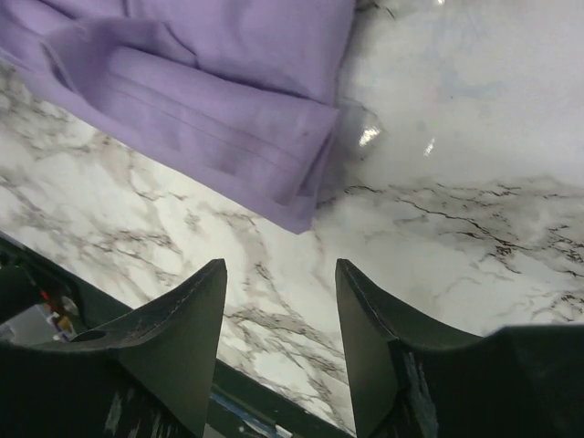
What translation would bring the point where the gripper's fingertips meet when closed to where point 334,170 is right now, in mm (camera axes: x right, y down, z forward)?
(25, -44, 22)

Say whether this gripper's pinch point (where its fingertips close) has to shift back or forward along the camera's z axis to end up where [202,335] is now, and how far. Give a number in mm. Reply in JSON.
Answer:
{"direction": "back", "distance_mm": 38}

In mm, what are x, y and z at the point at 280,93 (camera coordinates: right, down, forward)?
(-6, -53, 149)

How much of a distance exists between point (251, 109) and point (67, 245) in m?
0.332

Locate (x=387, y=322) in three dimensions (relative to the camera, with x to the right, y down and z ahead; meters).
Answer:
(0.022, 0.024, 0.083)

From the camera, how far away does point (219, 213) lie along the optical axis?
228mm

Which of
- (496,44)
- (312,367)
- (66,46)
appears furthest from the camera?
(312,367)

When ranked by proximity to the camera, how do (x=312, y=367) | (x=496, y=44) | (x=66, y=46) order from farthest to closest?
1. (x=312, y=367)
2. (x=66, y=46)
3. (x=496, y=44)

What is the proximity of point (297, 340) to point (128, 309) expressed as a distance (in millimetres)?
219

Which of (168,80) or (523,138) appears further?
(168,80)

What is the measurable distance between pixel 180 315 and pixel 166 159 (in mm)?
111

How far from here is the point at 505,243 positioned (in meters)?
0.145

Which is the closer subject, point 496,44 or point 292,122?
point 496,44

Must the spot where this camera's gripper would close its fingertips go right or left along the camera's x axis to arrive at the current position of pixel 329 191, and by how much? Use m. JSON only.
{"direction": "right", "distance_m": 0.024}

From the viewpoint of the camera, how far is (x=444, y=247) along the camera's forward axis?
6.28 inches

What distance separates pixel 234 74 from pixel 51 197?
283 mm

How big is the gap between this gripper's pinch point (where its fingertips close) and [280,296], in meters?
0.089

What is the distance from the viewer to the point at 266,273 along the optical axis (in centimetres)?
23.0

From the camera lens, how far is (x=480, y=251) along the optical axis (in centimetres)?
15.2

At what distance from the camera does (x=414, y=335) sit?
7.3 centimetres

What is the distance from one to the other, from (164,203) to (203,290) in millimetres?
159

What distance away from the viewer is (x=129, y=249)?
0.313 m

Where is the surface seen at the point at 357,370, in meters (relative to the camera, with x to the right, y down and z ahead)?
(0.019, 0.044, 0.105)

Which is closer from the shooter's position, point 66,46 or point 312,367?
point 66,46

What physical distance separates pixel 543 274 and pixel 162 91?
175 millimetres

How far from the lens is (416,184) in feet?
0.503

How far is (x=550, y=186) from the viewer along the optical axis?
0.128 metres
